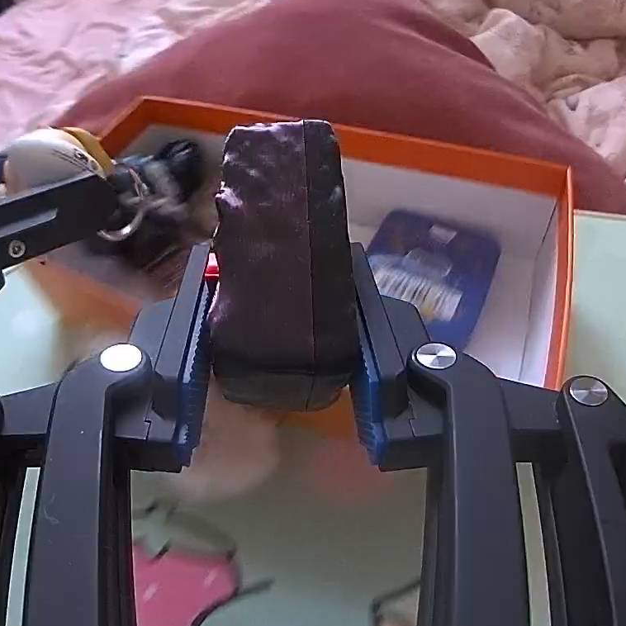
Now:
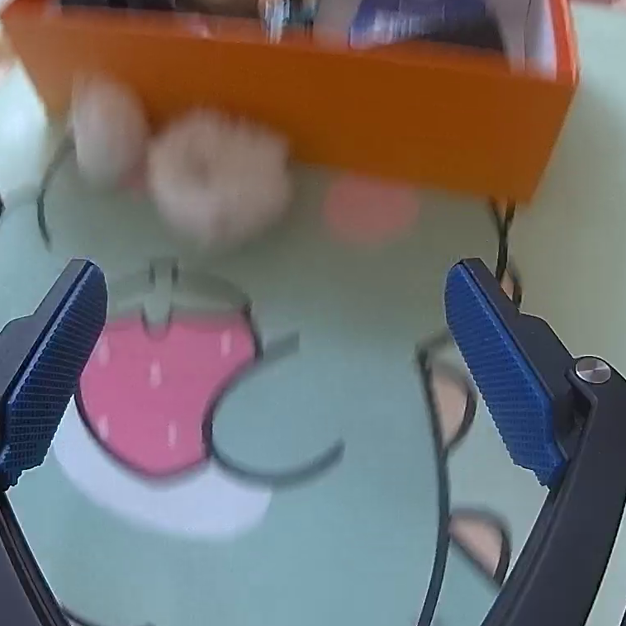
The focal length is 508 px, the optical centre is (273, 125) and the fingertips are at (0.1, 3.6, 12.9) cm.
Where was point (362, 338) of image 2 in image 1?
[329, 588]
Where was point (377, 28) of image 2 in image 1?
[381, 275]
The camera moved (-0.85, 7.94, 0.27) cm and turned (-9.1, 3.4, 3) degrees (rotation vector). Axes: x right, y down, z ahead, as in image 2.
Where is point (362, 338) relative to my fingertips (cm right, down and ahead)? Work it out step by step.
In image 1: (329, 588)
Lens distortion: too large to triangulate
Depth: about 15.4 cm
Right of the camera: about 2.9 cm
Down from the camera: about 7.0 cm
From the fingertips = (right, down, depth) - fingertips = (2.9, 7.0, 15.4) - (0.1, 3.6, 12.9) = (2.8, 3.4, 2.5) cm
Between the fingers? no
